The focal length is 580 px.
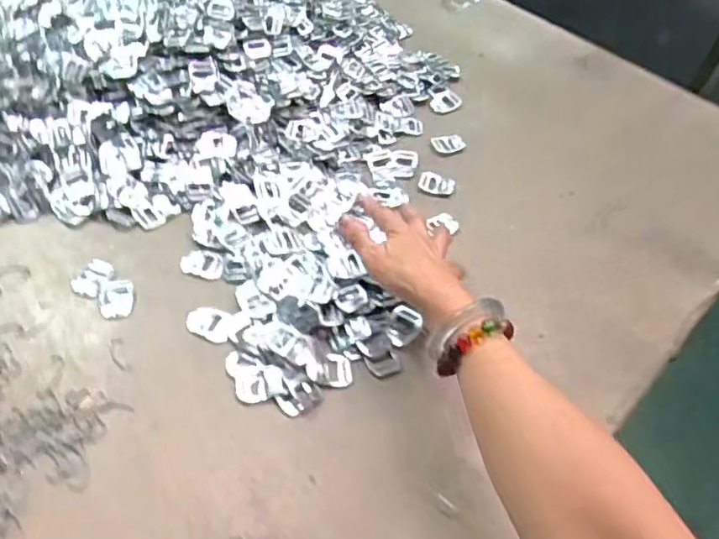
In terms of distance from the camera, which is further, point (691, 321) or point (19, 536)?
point (691, 321)

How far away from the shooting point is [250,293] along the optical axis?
1.792 feet

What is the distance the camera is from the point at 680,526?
28.6cm

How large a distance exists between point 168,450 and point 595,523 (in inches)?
12.48

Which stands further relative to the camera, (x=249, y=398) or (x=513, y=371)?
(x=249, y=398)

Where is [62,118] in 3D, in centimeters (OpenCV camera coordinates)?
(-32.0, -16.3, 62.8)

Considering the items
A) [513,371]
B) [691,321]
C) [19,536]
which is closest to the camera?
[513,371]

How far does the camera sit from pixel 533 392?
1.141 feet

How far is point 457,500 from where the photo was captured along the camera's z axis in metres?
0.448

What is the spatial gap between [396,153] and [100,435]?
0.426 meters

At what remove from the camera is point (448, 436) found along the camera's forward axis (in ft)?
1.586

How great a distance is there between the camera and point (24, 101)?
62.9 centimetres

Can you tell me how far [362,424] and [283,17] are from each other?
0.514 metres

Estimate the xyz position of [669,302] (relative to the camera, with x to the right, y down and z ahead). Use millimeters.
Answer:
(303, 32, 570)

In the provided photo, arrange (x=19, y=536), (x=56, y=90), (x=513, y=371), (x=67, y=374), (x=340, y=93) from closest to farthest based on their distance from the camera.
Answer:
(x=513, y=371)
(x=19, y=536)
(x=67, y=374)
(x=56, y=90)
(x=340, y=93)

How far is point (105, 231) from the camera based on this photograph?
1.938 ft

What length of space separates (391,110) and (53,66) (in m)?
0.390

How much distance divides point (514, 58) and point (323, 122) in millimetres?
327

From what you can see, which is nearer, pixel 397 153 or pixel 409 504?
pixel 409 504

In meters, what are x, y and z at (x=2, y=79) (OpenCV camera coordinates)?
(-0.393, -0.210, 0.641)

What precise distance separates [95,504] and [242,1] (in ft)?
1.888

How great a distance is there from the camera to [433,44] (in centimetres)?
86.0

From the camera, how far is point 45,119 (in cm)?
62.6
